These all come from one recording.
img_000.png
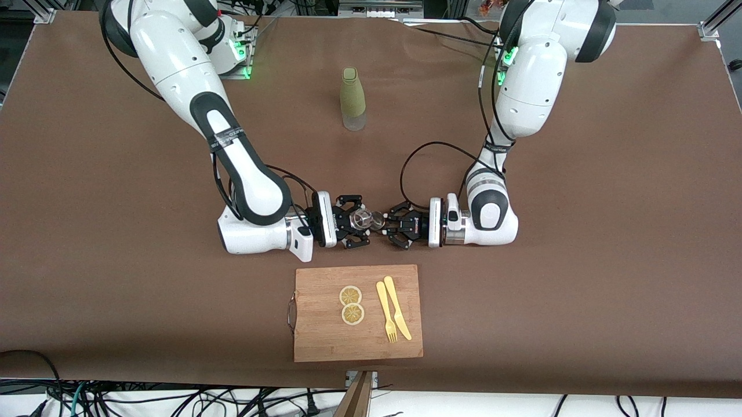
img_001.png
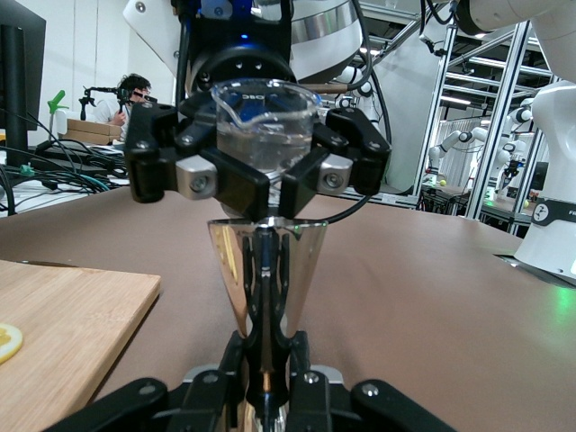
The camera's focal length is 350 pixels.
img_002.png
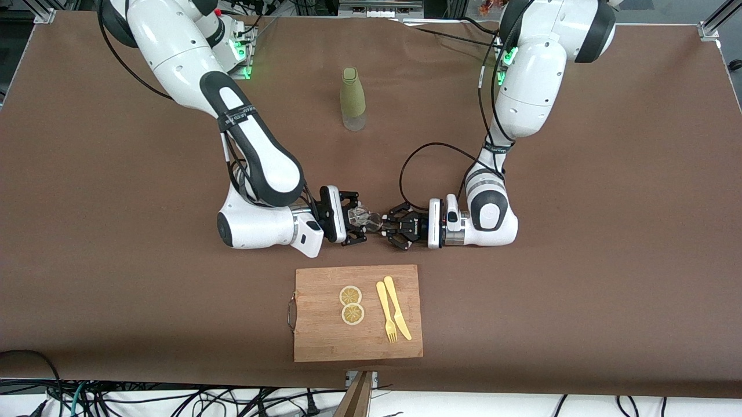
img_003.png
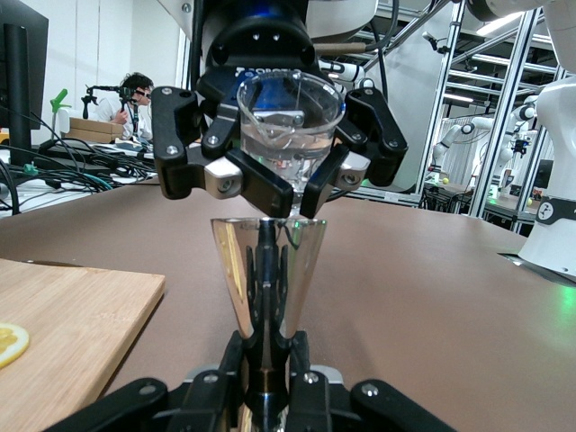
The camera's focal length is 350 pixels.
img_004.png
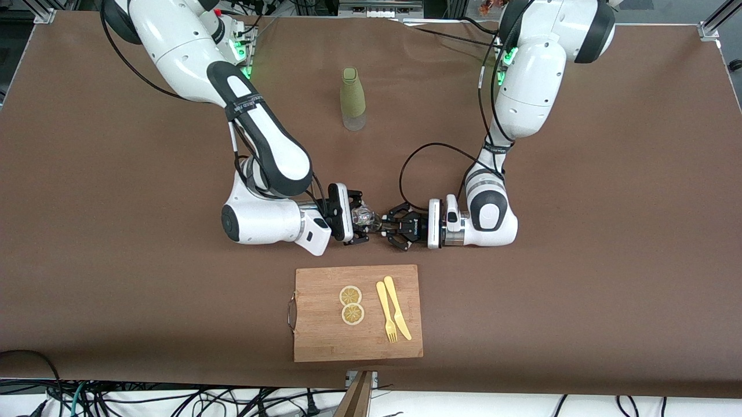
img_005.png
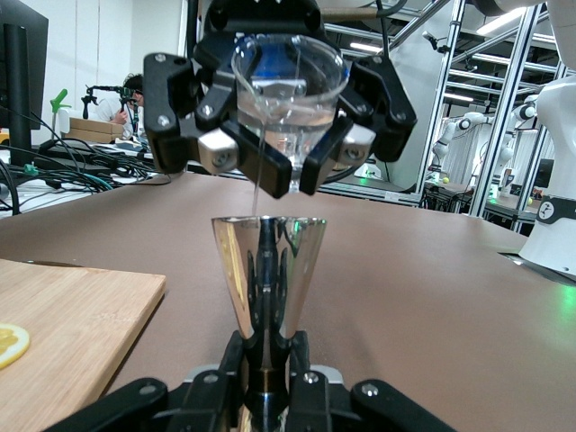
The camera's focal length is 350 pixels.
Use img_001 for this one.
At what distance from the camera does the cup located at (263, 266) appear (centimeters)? 12.6
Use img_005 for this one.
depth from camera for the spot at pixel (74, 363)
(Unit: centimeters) 21.9
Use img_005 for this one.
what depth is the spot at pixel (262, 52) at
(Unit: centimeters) 18.9
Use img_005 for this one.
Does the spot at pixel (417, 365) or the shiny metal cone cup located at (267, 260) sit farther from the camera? spot at pixel (417, 365)
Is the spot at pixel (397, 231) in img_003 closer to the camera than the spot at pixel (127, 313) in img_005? No
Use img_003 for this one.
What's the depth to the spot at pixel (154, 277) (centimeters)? 35.9
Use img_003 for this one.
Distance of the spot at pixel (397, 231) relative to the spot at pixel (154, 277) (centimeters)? 65.5
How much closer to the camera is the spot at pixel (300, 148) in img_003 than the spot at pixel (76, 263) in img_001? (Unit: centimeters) 23.6
